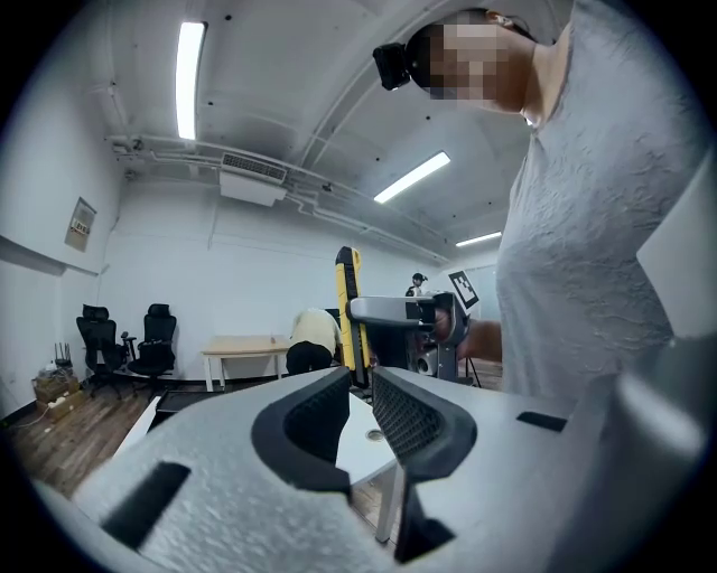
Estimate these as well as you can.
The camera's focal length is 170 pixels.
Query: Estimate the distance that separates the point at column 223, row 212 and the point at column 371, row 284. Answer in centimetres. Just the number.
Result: 312.4
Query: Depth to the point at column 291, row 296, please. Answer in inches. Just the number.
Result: 107.0
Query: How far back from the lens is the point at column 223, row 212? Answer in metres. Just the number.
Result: 2.101
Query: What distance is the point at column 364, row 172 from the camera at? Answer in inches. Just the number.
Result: 108.0
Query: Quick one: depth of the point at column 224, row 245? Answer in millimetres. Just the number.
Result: 2122
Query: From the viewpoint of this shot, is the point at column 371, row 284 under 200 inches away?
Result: yep
